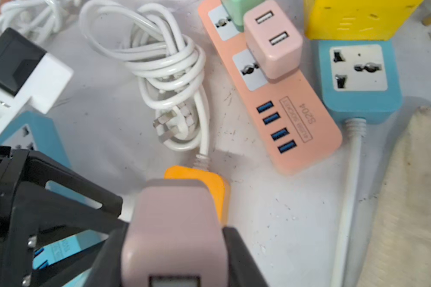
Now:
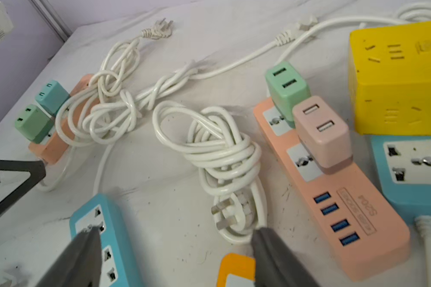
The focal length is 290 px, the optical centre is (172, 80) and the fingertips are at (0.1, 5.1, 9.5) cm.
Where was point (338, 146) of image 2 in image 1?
[288, 59]
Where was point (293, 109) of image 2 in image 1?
[244, 16]
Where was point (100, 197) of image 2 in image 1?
[27, 115]
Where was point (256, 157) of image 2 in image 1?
[200, 64]
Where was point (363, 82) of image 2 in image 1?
out of view
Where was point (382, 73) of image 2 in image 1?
out of view
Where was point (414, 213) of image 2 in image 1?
[347, 116]
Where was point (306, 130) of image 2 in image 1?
[257, 42]
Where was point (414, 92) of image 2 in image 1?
out of view
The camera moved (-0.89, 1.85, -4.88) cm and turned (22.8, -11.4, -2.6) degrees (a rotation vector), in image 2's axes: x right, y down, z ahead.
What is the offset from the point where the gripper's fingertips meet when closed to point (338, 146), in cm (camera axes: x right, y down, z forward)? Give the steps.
Match in image 1: (288, 59)
Lens distortion: small, but non-square pixels can throw off triangulation
Depth ≈ 21.3 cm
Right of the camera ≈ 12.3 cm
Down from the camera ≈ 4.6 cm
From the fingertips = (right, down, depth) - fingertips = (12.3, 4.6, 21.3) - (0.1, 5.1, 9.5) = (12.2, -0.5, 11.8) cm
Is that point where the fingertips would close? no
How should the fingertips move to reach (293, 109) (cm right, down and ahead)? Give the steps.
Match in image 1: (244, 16)
Lens distortion: small, but non-square pixels can throw off triangulation
Depth ≈ 23.8 cm
Right of the camera ≈ 10.0 cm
Down from the camera ≈ 2.2 cm
From the fingertips = (right, down, depth) - fingertips = (10.0, 2.2, 23.8) - (0.1, 5.1, 9.5) = (9.9, -2.9, 14.3) cm
Is that point where the fingertips would close? no
